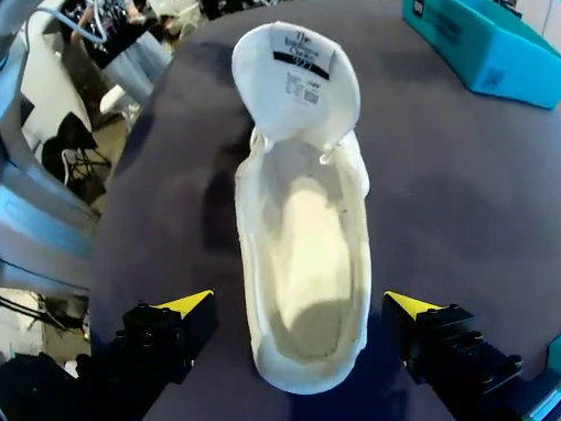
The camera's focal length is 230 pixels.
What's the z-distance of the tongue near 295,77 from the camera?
4.6 inches, roughly.
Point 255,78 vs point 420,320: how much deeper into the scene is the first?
Point 255,78 is farther by 1.8 inches.
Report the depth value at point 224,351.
7.7 inches or so.
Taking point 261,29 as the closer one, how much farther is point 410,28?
Around 11.0 inches deeper.
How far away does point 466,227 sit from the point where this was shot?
The camera is 7.3 inches from point 466,227.
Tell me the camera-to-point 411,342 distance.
That's 2.8 inches.
